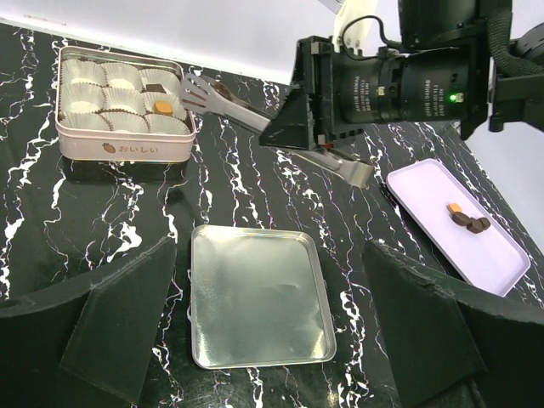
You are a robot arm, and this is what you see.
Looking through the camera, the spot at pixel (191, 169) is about 52.2 cm away.
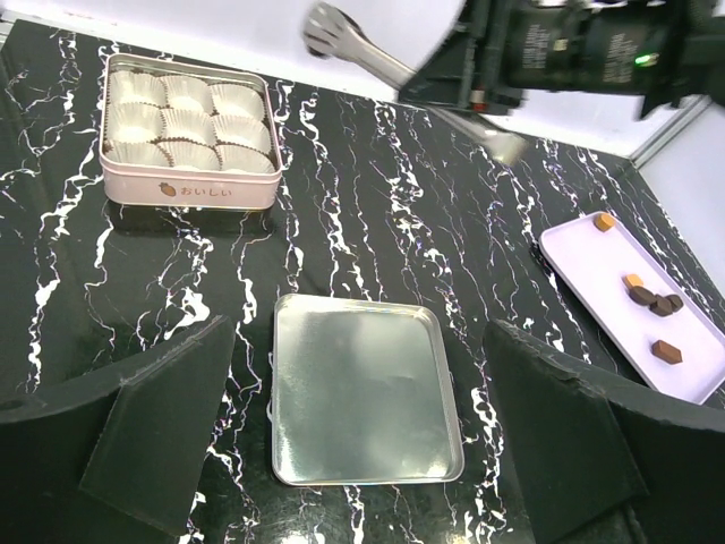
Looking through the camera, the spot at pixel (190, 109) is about 53.2 cm away.
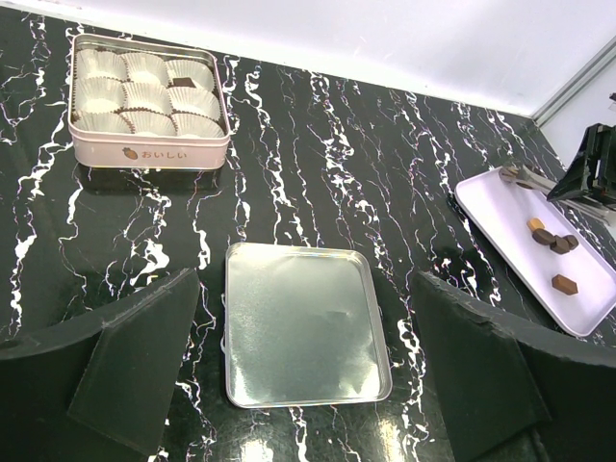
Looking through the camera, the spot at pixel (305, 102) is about 65.8 cm away.
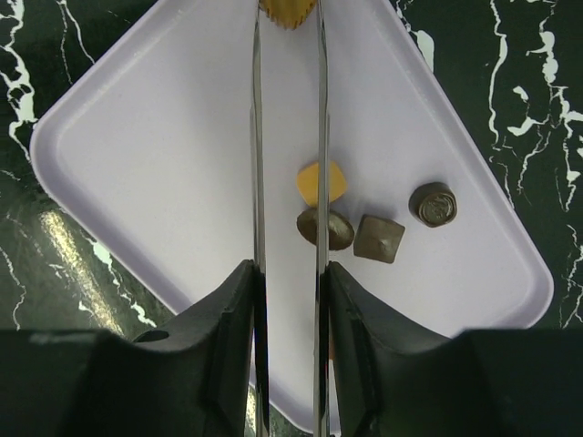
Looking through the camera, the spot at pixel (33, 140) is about 20.8 cm away.
